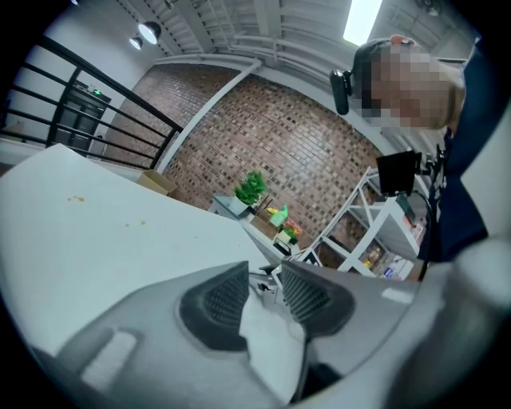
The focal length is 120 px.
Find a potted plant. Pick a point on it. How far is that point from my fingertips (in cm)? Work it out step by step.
Where the fingertips would meet: at (268, 256), depth ~ 11.0 cm
Potted plant: at (249, 191), depth ~ 65.1 cm
Forward = object depth - fingertip depth = 65.1 - 11.0 = 54.1 cm
Right of the fingertips ~ -6.6 cm
Down from the fingertips ~ -11.0 cm
Total distance = sqrt(forward**2 + right**2 + down**2) = sqrt(54.1**2 + (-6.6)**2 + (-11.0)**2) = 55.6 cm
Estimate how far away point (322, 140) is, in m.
1.185
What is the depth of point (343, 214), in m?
1.134
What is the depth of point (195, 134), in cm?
141.9
